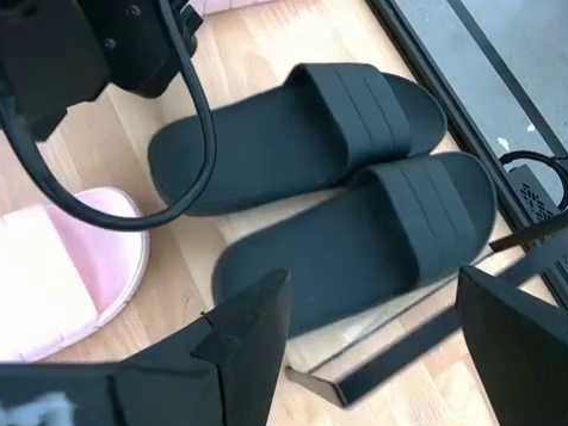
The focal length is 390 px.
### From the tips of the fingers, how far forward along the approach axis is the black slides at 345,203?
Approximately 7.2 in.

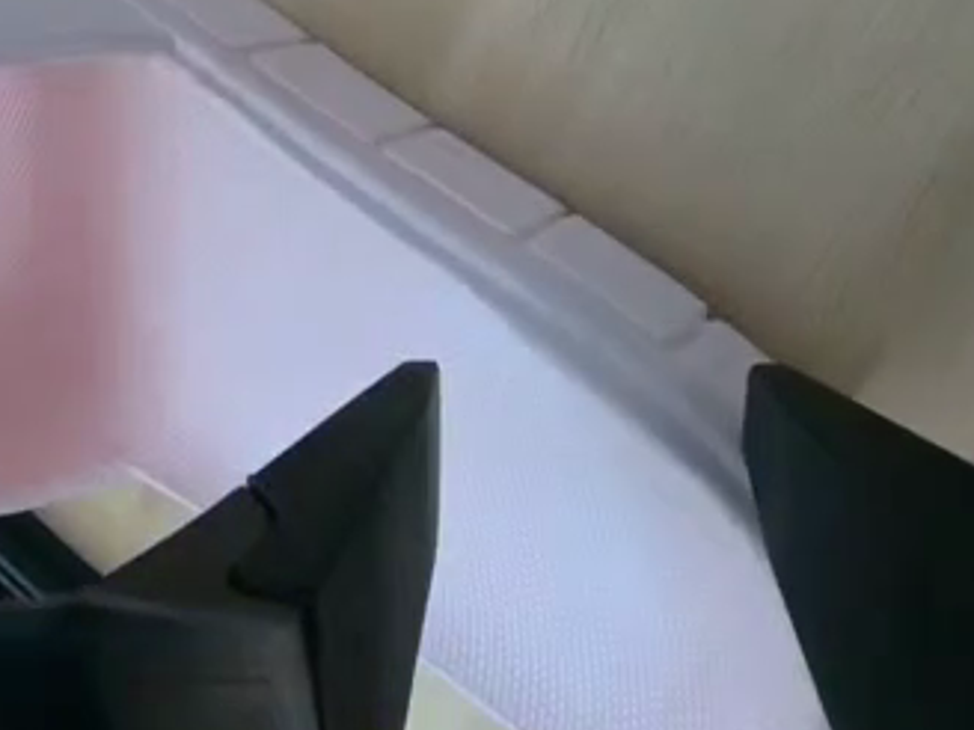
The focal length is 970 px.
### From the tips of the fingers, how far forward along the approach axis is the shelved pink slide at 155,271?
Approximately 4.6 in.

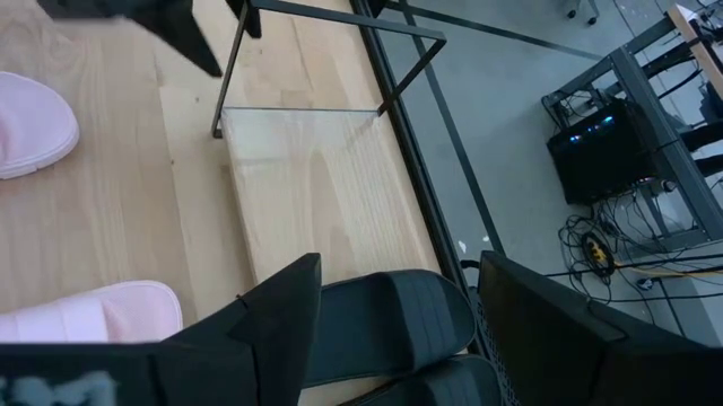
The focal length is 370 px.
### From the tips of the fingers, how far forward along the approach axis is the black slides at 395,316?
Approximately 6.8 in.

